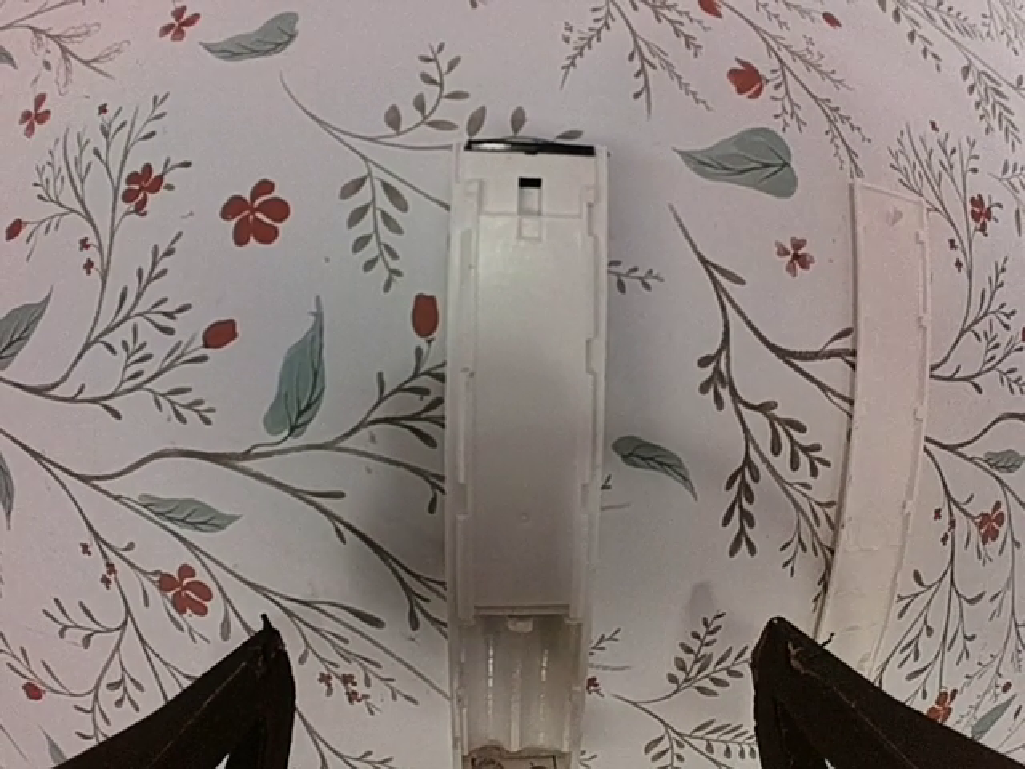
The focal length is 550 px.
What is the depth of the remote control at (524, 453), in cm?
9.9
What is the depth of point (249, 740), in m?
0.077
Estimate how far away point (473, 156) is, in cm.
9.4
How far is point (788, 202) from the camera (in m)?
0.124
